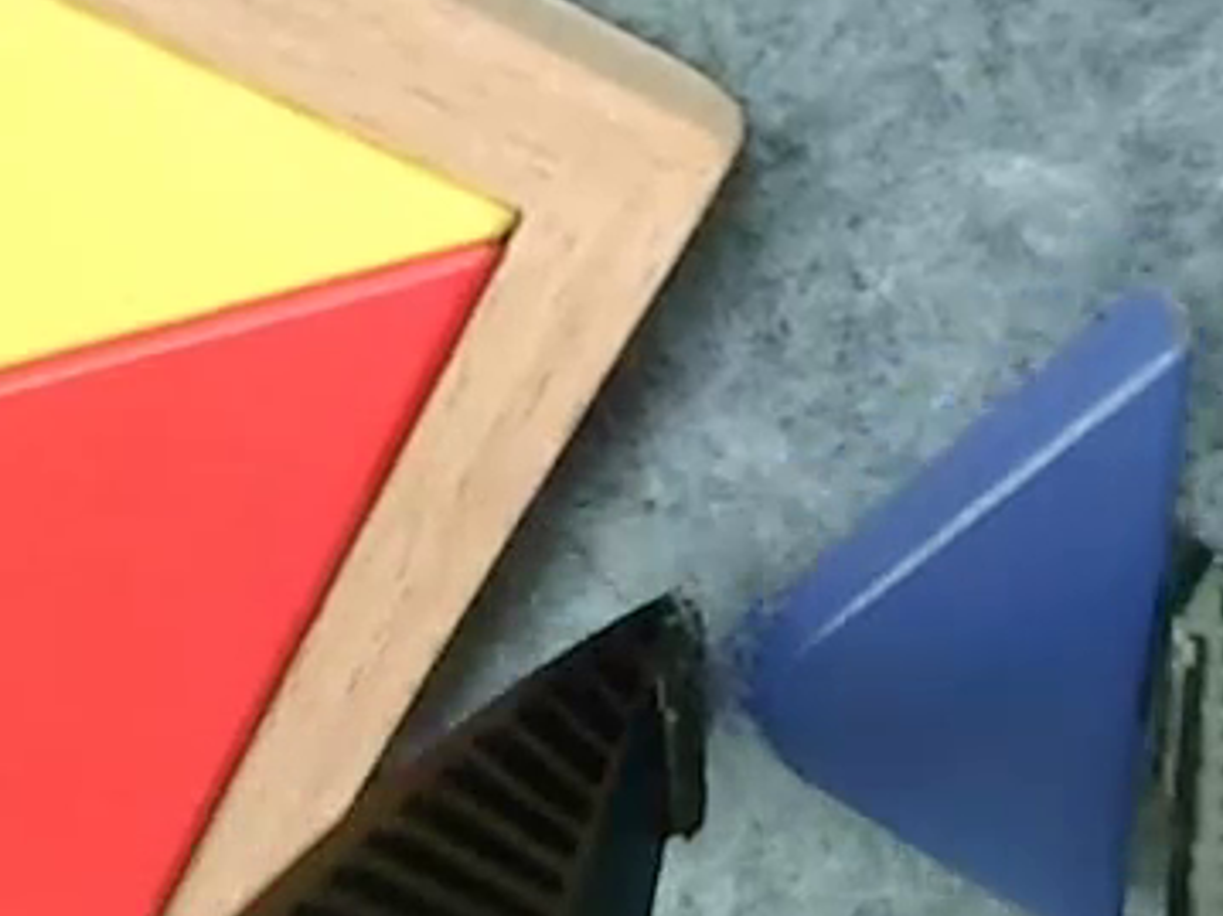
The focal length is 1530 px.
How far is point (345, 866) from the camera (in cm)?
9.4
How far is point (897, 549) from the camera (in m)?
0.113
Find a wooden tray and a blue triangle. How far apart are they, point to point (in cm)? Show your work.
Wooden tray: pixel (604, 171), depth ≈ 9.4 cm
Blue triangle: pixel (996, 580), depth ≈ 11.2 cm
Offset across the image ≈ 3.8 cm
Depth offset = 11.2 - 9.4 = 1.8 cm
Straight-line distance = √(offset across the image² + depth offset²) = √(3.8² + 1.8²) = 4.2 cm
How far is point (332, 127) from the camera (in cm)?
9.2
